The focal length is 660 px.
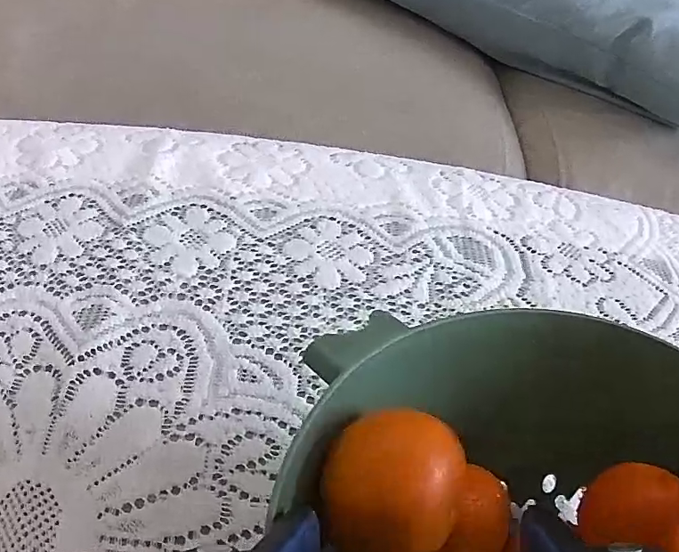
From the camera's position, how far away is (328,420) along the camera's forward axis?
179mm

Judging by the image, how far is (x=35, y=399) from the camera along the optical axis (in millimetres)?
258

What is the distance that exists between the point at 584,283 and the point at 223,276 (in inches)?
8.25

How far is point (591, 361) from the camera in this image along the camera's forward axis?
226 millimetres

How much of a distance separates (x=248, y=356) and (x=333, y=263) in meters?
0.081

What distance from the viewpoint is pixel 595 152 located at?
548 millimetres

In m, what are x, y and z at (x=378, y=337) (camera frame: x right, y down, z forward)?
(0.012, 0.018, 0.198)

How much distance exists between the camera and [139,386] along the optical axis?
27.4 cm

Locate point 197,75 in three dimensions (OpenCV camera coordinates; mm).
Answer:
(-114, -160, 503)

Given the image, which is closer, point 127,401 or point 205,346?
point 127,401

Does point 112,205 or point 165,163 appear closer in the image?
point 112,205

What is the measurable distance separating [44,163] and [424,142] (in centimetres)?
27.6

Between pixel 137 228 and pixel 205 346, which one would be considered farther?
pixel 137 228

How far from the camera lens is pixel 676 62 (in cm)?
53.2

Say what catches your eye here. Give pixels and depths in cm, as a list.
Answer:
- green bowl [593,375]: 22.7 cm
- beige sofa [202,1]: 60.7 cm
- orange [392,485]: 16.7 cm

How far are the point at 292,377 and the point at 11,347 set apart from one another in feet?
0.433

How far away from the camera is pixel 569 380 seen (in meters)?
0.229

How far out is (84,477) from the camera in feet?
0.772
